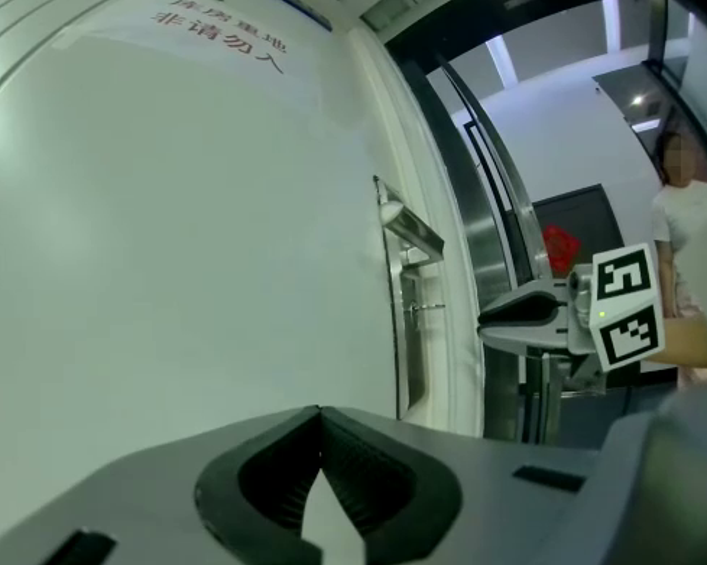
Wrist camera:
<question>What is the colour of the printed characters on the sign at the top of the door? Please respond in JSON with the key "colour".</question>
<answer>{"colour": "red"}</answer>
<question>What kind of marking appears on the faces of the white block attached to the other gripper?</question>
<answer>Black-and-white square fiducial markers</answer>
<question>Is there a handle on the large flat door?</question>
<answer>Yes, the door has a handle.</answer>
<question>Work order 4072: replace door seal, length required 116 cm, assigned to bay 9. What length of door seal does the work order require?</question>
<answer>116 cm</answer>
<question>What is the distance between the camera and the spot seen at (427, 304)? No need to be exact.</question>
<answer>~33 centimeters</answer>
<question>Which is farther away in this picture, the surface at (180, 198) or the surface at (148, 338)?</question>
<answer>The surface at (180, 198)</answer>
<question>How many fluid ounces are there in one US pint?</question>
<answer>There are 16 US fluid ounces in one US pint.</answer>
